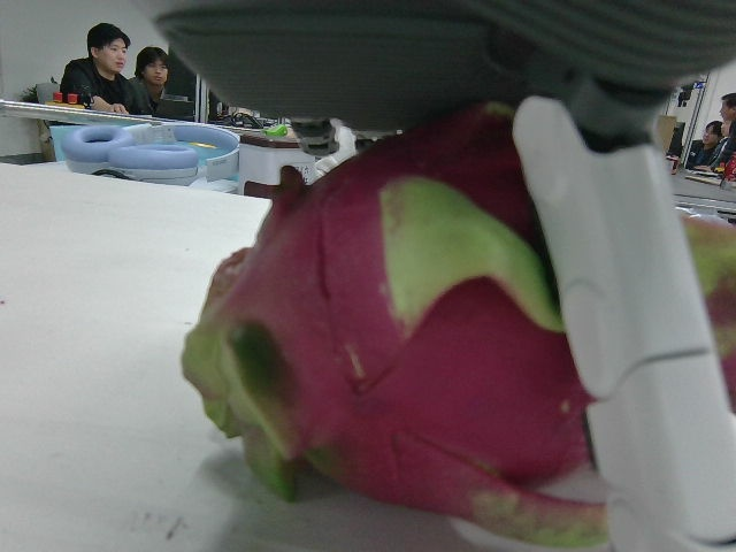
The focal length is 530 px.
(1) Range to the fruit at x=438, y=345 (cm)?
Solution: Somewhere near 9.2 centimetres.
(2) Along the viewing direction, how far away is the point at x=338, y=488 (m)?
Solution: I'd say 0.144 metres.
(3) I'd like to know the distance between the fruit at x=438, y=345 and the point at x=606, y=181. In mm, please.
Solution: approx 38 millimetres
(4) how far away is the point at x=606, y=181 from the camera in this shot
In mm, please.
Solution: It's 70 millimetres away.
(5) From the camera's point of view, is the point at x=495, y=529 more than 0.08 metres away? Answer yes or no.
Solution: yes
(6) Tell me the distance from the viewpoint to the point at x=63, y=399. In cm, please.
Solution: 17.0 centimetres.
